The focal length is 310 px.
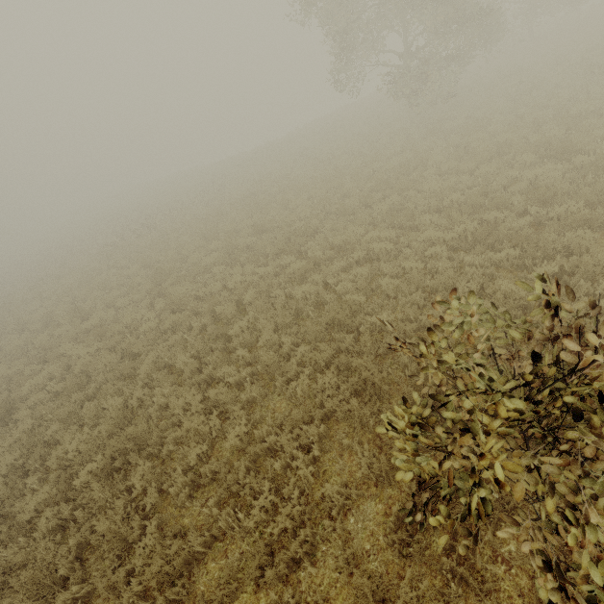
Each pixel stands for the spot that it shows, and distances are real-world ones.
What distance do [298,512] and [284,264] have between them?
24.9 feet

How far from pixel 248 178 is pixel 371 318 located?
21208mm

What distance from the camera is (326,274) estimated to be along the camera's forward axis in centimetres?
879

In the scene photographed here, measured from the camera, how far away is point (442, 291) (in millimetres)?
6389

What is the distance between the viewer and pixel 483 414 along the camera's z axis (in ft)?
7.93

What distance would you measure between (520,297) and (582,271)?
116cm

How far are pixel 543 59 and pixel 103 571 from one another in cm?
2831

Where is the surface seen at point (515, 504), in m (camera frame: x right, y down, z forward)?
(2.44, 2.31, 3.50)

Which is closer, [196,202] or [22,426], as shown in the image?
[22,426]

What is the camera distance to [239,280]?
1026cm

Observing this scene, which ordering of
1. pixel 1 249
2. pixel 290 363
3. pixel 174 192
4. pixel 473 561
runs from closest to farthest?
pixel 473 561 < pixel 290 363 < pixel 174 192 < pixel 1 249

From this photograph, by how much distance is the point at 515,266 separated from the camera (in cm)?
664

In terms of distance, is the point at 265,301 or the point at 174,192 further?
the point at 174,192

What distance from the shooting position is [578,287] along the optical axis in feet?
18.2

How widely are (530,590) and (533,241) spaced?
5976mm

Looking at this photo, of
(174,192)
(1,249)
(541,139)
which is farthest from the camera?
(1,249)

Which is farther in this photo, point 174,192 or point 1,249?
point 1,249

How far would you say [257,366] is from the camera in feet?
22.2

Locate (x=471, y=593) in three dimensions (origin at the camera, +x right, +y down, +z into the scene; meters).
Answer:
(1.77, 3.04, 3.20)

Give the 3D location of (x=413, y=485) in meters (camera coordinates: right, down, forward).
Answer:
(1.43, 2.37, 3.98)

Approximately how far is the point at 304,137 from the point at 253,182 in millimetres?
10885

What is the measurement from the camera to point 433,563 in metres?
3.38

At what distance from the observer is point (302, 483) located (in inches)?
178
